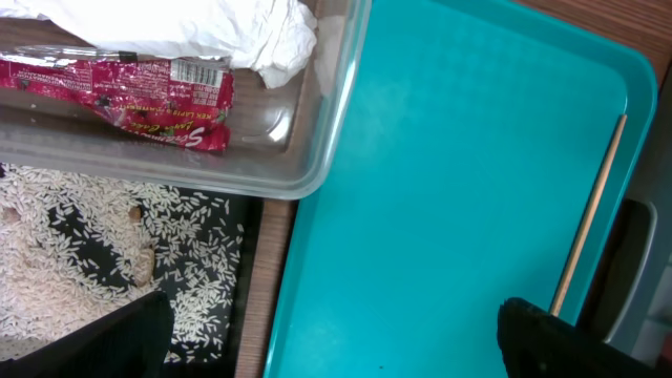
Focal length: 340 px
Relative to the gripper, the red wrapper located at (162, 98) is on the left.
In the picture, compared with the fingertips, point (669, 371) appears lower.
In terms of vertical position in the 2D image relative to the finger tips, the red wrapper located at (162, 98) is further up.
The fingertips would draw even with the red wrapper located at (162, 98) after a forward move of 0.159 metres.
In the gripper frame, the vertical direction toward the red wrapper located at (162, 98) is up.
